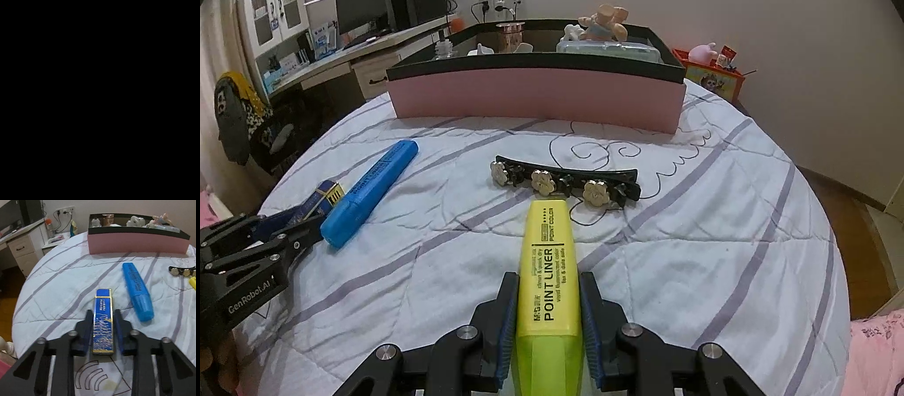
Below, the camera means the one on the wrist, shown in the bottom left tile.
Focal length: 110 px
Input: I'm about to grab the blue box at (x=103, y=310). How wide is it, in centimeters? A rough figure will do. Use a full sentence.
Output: The true width of the blue box at (x=103, y=310) is 2 centimeters.
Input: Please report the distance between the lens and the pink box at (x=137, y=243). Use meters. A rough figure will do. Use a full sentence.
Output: From where the picture was taken, the pink box at (x=137, y=243) is about 0.21 meters away.
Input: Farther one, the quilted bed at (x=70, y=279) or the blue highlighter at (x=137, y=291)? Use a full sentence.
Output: Comparing the blue highlighter at (x=137, y=291) and the quilted bed at (x=70, y=279), the more distant object is the quilted bed.
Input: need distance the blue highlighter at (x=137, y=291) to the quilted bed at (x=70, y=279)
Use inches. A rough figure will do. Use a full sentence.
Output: From the blue highlighter at (x=137, y=291) to the quilted bed at (x=70, y=279) it is 4 inches.
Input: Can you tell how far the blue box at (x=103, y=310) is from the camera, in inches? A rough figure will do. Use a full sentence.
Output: The blue box at (x=103, y=310) has a depth from the camera of 4 inches.
